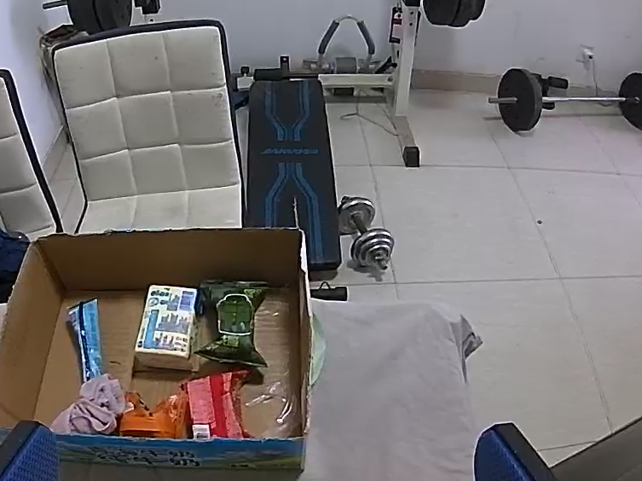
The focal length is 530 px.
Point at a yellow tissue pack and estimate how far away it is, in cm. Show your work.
Pixel: (169, 329)
Endpoints: (163, 368), (169, 284)
Size in pixels = sqrt((169 - 163)^2 + (368 - 284)^2) = 84 px
Real size ≈ 9.9 cm
Distance = focal length * real size / size in pixels = 530 * 9.9 / 84 = 62.5 cm
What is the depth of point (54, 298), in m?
0.644
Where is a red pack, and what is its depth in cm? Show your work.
Pixel: (214, 404)
Endpoints: (188, 408), (241, 405)
Size in pixels = sqrt((241 - 188)^2 + (408 - 405)^2) = 53 px
Real size ≈ 5.7 cm
Distance = focal length * real size / size in pixels = 530 * 5.7 / 53 = 57.0 cm
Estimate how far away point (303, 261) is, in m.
0.567
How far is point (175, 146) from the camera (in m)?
1.175
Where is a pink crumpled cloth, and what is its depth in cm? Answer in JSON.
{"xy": [96, 404], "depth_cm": 51.8}
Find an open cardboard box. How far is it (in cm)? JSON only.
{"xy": [22, 332], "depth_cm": 56.1}
